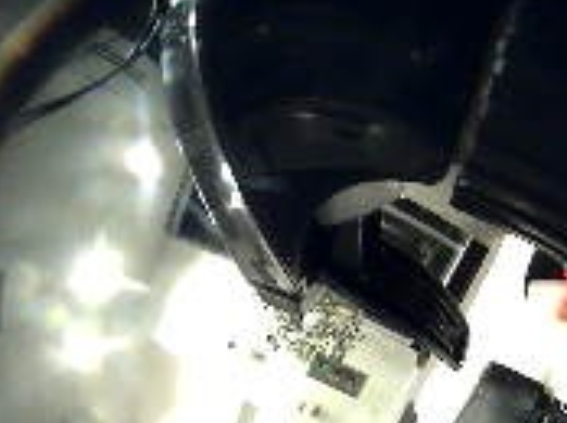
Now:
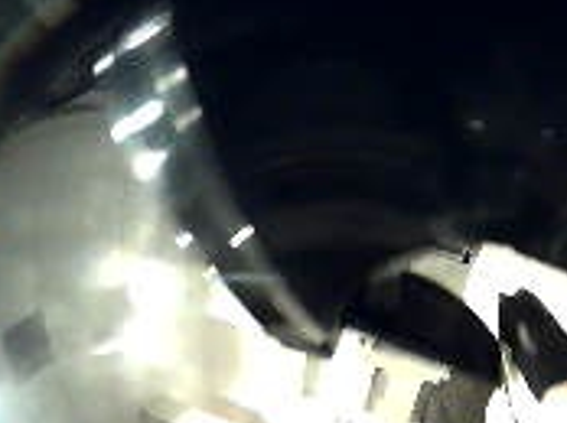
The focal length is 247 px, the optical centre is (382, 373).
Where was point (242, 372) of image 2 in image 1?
[172, 410]
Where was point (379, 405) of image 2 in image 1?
out of view
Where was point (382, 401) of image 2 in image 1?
out of view
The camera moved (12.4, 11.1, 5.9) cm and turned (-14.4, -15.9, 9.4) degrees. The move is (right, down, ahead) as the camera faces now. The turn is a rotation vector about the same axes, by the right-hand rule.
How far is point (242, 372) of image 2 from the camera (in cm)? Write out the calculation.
Same point in image 1: (172, 410)
Lens distortion: too large to triangulate
Depth by eye ≈ 325.7 cm
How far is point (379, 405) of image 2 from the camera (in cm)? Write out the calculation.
Same point in image 1: out of view, so can't triangulate
Depth by eye ≈ 342.1 cm
